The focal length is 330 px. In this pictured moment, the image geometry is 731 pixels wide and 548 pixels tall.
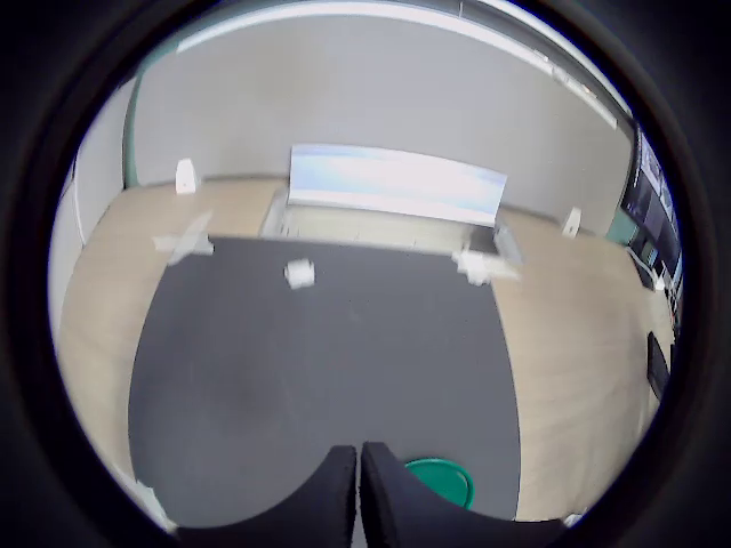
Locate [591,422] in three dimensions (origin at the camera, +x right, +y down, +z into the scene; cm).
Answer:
(27.7, 17.5, 23.9)

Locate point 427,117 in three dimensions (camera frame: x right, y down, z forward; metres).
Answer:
(0.079, -0.224, 0.372)

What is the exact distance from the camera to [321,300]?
31.7cm

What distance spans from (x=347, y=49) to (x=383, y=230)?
0.934 feet

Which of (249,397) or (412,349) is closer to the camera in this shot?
(249,397)

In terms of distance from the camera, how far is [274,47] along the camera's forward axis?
27.0 centimetres

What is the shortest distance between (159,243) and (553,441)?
0.544 meters

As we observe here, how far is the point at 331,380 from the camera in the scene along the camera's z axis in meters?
0.263

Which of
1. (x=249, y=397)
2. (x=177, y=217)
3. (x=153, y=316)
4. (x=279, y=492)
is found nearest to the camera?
(x=279, y=492)

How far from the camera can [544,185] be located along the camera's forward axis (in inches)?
17.34

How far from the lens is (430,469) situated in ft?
0.698

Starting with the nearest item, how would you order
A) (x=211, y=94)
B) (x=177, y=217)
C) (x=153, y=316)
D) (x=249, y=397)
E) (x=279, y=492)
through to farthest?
(x=279, y=492)
(x=249, y=397)
(x=153, y=316)
(x=211, y=94)
(x=177, y=217)

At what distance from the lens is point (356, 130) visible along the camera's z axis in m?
0.391

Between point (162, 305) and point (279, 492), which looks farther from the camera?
point (162, 305)

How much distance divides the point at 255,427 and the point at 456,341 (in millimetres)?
206

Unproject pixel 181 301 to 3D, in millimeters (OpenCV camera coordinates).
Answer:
(-201, 20, 288)

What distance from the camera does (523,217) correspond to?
19.38 inches

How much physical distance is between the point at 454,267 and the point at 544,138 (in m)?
0.274

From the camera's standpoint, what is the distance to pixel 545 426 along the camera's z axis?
0.801 feet

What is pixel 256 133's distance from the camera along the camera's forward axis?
1.248 feet

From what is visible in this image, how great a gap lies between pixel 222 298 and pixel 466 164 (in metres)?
0.370

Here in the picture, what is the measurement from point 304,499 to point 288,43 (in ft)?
1.412

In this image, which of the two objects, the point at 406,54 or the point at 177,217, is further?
the point at 177,217
